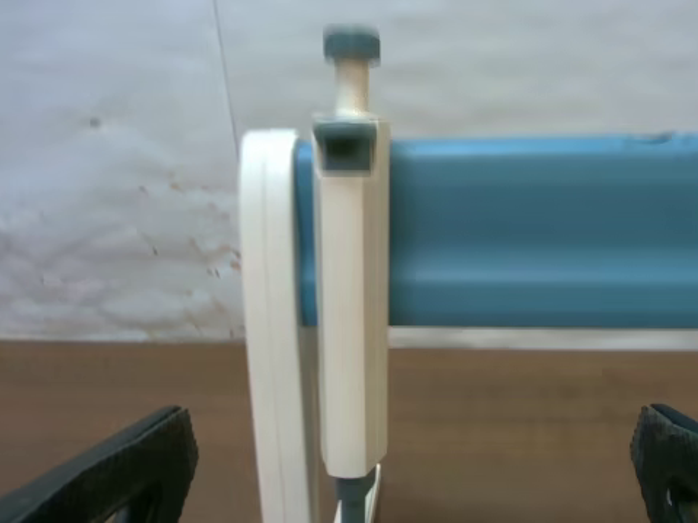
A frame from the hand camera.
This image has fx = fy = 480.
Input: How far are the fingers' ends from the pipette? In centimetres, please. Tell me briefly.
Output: Distance from the fingertips to the pipette: 6.1 cm.
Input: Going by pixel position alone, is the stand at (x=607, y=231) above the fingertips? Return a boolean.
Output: True.
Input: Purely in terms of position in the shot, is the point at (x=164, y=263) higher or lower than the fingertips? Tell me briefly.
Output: In the shot, the point at (x=164, y=263) appears higher than the fingertips.
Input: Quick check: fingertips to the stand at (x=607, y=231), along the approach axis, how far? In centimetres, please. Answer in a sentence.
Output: Depth-wise, along the approach, the stand lies in front of the fingers by 8.4 cm.
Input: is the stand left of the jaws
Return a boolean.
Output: false
